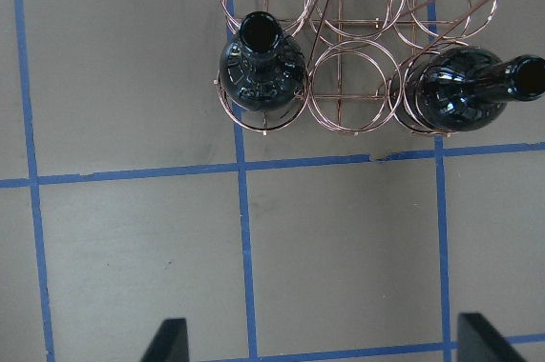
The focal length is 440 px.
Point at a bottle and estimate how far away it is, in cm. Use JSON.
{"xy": [262, 70], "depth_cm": 32.0}
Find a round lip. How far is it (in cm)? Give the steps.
Location: (263, 20)
Opposite edges: (243, 20), (277, 42)
Span in the image = sqrt((277 - 243)^2 + (42 - 20)^2) = 40 px
True span: about 2.5 cm
Depth = focal length * true span / span in the image = 440 * 2.5 / 40 = 27.5 cm
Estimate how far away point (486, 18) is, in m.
0.525
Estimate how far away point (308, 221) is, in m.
0.532
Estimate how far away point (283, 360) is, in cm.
54.0
